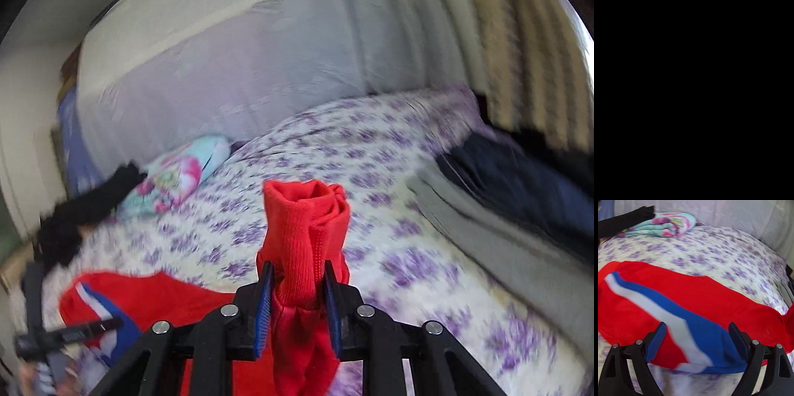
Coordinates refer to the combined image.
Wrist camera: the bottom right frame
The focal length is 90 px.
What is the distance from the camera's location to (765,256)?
1.810ft

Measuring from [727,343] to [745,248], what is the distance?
0.729 meters

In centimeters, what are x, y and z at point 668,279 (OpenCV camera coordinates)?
(-5.2, -3.5, 16.9)

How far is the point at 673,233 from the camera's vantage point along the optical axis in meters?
0.347

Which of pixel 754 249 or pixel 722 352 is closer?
pixel 722 352

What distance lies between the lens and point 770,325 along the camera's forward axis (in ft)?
0.564

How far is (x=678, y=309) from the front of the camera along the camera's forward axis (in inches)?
5.66

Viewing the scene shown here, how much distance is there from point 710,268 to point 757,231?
72.4 cm

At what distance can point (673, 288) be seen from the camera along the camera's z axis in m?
0.163

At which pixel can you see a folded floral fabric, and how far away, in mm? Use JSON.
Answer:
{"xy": [662, 225], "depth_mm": 317}

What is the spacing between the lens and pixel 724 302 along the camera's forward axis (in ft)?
0.595

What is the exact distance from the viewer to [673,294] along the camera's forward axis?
156 millimetres

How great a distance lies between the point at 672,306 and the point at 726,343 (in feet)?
0.343

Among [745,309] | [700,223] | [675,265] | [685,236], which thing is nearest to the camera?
[745,309]

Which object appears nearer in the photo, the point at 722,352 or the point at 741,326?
the point at 722,352

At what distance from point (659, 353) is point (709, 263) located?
0.940 ft

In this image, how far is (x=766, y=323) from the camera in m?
0.173

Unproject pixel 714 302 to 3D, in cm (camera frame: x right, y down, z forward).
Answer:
(3.5, 0.9, 17.5)

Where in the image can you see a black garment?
(608, 222)
